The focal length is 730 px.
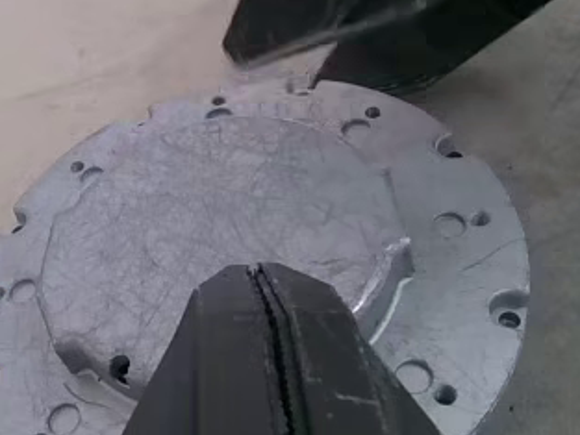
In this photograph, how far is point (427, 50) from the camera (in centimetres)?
16.3

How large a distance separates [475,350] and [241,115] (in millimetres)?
66

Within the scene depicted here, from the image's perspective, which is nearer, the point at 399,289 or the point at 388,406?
the point at 388,406

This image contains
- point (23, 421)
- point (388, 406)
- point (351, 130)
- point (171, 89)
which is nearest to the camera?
point (388, 406)

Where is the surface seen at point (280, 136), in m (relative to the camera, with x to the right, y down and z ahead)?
(-0.002, -0.016, 0.148)

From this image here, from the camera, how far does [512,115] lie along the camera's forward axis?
6.86 inches

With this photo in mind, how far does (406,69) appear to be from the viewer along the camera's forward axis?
0.547ft

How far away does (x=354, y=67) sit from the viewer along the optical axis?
16.5 centimetres

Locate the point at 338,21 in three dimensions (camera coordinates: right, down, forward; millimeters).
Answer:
(8, -33, 127)

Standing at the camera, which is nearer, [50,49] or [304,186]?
[304,186]

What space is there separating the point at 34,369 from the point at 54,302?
1.2cm

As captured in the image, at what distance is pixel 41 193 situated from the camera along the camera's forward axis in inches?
6.03

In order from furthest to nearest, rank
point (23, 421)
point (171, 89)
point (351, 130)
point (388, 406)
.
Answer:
point (171, 89) → point (351, 130) → point (23, 421) → point (388, 406)

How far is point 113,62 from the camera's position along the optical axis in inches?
8.26

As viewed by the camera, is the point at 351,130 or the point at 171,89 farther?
the point at 171,89

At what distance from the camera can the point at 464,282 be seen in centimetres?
13.0

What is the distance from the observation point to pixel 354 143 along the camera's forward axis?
5.95 inches

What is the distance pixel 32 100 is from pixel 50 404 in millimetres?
113

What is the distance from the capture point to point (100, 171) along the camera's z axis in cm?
15.3

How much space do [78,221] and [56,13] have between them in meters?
0.120

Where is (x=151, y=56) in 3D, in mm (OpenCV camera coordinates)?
(-40, -47, 209)

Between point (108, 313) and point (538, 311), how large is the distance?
76mm
